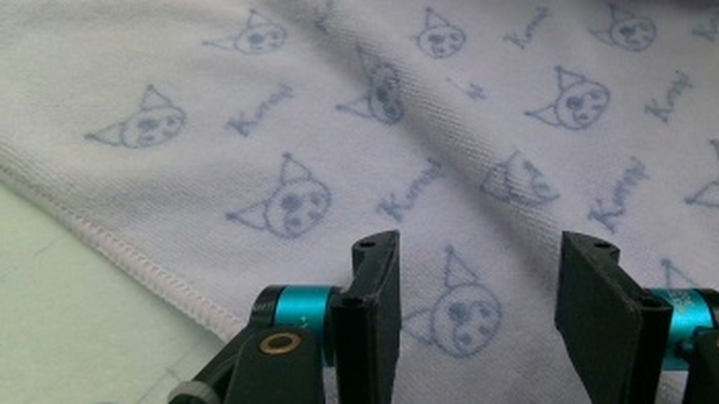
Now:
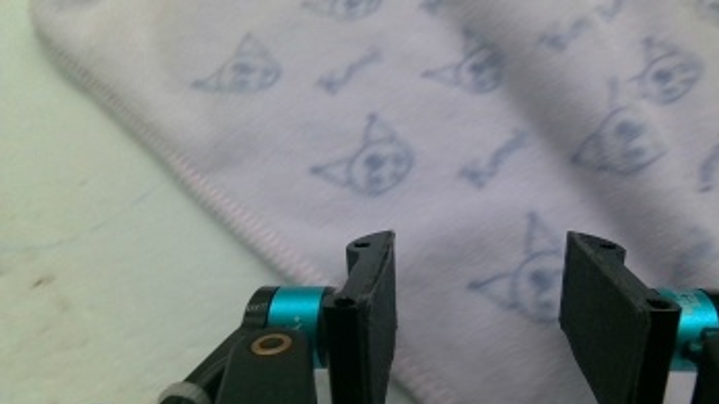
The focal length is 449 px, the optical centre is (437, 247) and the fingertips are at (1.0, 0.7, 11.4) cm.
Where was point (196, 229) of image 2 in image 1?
[102, 283]
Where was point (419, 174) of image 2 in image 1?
[337, 211]
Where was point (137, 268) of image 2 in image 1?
[36, 327]
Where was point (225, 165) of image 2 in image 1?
[132, 217]
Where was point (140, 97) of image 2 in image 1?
[23, 154]
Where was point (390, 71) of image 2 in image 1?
[302, 106]
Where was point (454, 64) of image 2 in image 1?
[365, 95]
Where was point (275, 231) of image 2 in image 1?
[189, 281]
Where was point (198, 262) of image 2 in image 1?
[105, 316]
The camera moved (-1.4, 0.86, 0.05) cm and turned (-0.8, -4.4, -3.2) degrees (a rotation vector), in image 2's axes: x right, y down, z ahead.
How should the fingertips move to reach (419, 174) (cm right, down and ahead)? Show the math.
Same point in image 1: (337, 211)
Lens distortion: small
Without the rotation = (337, 211) rotated by (0.8, 4.4, 3.2) degrees = (375, 201)
Parallax in x = 375 - 419 = -44 px
Pixels from centre = 375 - 437 = -62 px
Depth = (focal length · move right - pixels from centre · move ahead) / parallax = (449 · (-1.4) - (-62) · 0.05) / (-44) = (-628.6 - (-3.1)) / (-44) = -625.5 / (-44) = 14.2 cm
Right of the camera = (x - centre x) · depth / focal length = (419 - 437) · 14.2 / 449 = -0.6 cm
Down from the camera = (y - centre y) · depth / focal length = (174 - 247) · 14.2 / 449 = -2.3 cm
Offset = (right, down, depth) - fingertips = (-0.6, -2.3, 14.2) - (1.0, 0.7, 11.4) = (-1.6, -3.0, 2.8) cm
Between the fingers? no
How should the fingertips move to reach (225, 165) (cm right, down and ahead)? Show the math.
Same point in image 1: (132, 217)
Lens distortion: small
Without the rotation = (132, 217) rotated by (0.8, 4.4, 3.2) degrees = (182, 197)
Parallax in x = 182 - 225 = -43 px
Pixels from centre = 182 - 437 = -255 px
Depth = (focal length · move right - pixels from centre · move ahead) / parallax = (449 · (-1.4) - (-255) · 0.05) / (-43) = (-628.6 - (-12.75)) / (-43) = -615.85 / (-43) = 14.3 cm
Right of the camera = (x - centre x) · depth / focal length = (225 - 437) · 14.3 / 449 = -6.8 cm
Down from the camera = (y - centre y) · depth / focal length = (165 - 247) · 14.3 / 449 = -2.6 cm
Offset = (right, down, depth) - fingertips = (-6.8, -2.6, 14.3) - (1.0, 0.7, 11.4) = (-7.8, -3.3, 2.9) cm
Between the fingers? no
